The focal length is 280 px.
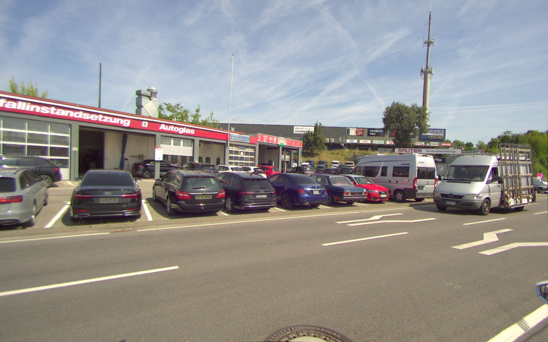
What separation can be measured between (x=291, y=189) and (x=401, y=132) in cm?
6012

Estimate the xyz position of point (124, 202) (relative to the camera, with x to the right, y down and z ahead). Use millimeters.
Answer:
(-4412, 816, 8190)

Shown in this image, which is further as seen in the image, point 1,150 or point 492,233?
point 1,150

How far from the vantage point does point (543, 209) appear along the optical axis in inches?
520

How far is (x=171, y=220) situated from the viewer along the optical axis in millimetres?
8442

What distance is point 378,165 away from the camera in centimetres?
1723

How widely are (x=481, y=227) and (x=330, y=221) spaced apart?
4.30 meters

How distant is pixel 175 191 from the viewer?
912 cm

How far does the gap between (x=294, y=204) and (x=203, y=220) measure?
5055mm

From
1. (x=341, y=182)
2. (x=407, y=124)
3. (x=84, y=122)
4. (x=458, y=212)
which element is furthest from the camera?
(x=407, y=124)

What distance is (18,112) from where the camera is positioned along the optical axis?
51.8 feet

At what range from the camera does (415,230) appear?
770 cm

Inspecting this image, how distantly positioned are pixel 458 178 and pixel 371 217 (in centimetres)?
572

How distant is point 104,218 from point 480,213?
13625 millimetres

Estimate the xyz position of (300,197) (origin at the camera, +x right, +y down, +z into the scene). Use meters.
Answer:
(1.00, 0.98, 11.47)

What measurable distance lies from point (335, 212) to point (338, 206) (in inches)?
45.8

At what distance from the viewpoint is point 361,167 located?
18.4 meters

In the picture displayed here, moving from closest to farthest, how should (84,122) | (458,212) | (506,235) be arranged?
(506,235)
(458,212)
(84,122)

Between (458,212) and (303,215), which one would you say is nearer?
(303,215)

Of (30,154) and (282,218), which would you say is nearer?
(282,218)

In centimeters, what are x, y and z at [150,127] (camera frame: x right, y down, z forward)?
(-982, -345, 2197)

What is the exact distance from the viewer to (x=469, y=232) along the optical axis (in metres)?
7.50

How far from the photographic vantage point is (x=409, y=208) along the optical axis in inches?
485
